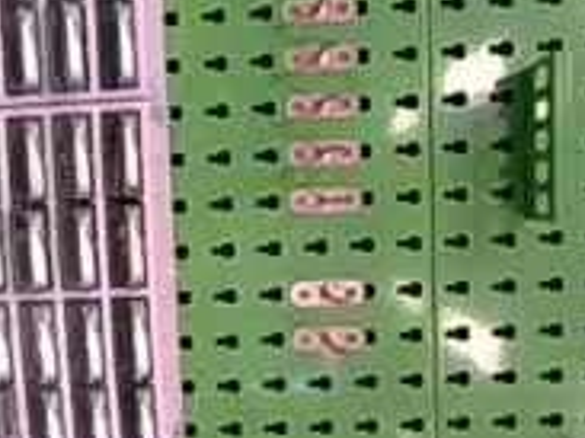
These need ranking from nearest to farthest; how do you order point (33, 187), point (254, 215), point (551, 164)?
point (33, 187)
point (551, 164)
point (254, 215)

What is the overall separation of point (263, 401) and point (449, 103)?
1.236 feet

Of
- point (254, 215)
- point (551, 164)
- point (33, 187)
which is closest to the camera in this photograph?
point (33, 187)

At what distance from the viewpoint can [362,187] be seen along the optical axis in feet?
2.48

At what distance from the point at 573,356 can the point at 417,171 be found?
0.26 metres

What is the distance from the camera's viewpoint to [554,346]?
0.77m

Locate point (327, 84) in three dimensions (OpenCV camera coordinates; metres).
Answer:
(0.035, -0.141, 0.750)

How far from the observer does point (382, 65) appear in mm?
753

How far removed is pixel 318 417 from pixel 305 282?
0.15 m

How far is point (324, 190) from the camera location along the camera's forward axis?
0.75 metres

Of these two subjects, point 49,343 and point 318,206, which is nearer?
point 49,343

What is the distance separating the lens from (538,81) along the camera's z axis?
2.367ft

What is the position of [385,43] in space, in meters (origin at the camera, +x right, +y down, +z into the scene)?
(0.094, -0.183, 0.753)

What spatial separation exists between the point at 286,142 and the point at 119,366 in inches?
11.79

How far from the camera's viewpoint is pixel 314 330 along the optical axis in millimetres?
756

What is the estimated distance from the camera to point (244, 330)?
752 mm

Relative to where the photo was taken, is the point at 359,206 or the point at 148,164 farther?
the point at 359,206

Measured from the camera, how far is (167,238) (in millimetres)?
695

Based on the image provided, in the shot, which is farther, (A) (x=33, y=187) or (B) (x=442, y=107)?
(B) (x=442, y=107)

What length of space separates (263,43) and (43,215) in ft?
1.01

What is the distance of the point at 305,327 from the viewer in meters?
0.76

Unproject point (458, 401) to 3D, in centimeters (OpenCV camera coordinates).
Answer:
(17.9, 20.0, 76.8)

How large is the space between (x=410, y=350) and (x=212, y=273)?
231 millimetres
